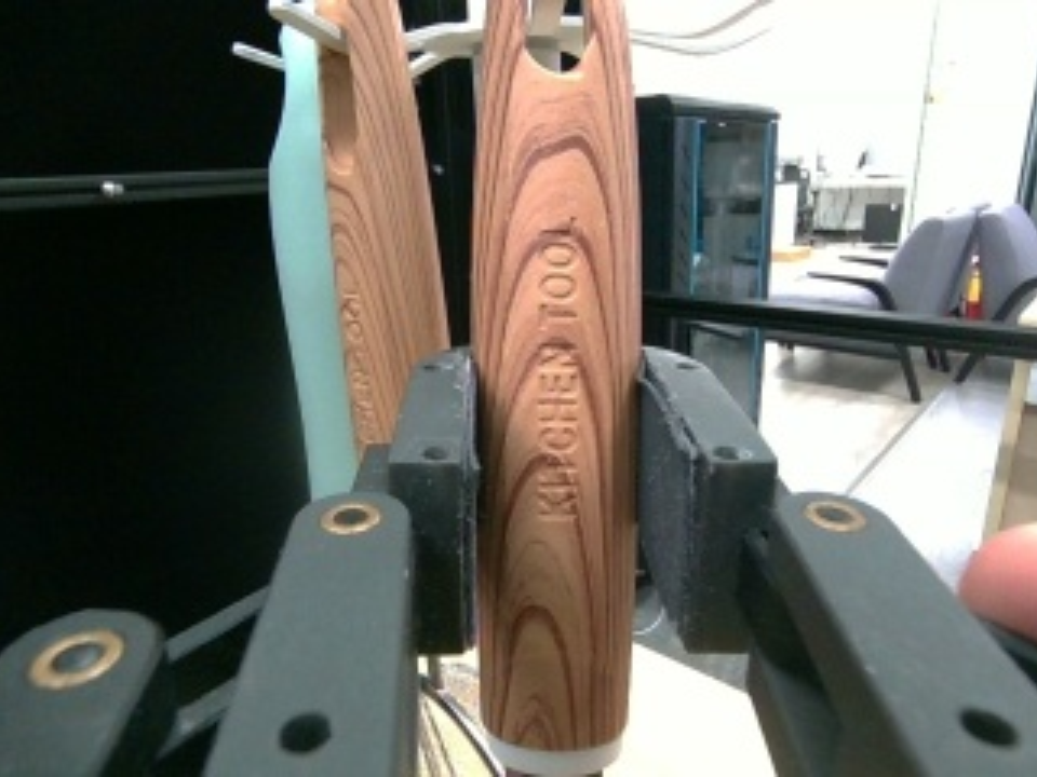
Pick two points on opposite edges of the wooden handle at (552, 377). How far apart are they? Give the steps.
True size ≈ 2.1 cm
Endpoints: (481, 377), (633, 377)
Apparent size = 633 - 481 = 152 px
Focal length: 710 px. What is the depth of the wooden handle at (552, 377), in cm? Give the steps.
Distance from the camera = focal length × true size / apparent size = 710 × 2.1 / 152 = 9.8 cm
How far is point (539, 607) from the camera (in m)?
0.098
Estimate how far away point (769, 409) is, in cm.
300.4
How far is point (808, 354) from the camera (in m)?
3.770
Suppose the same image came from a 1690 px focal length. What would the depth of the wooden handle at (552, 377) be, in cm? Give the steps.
Distance from the camera = focal length × true size / apparent size = 1690 × 2.1 / 152 = 23.3 cm
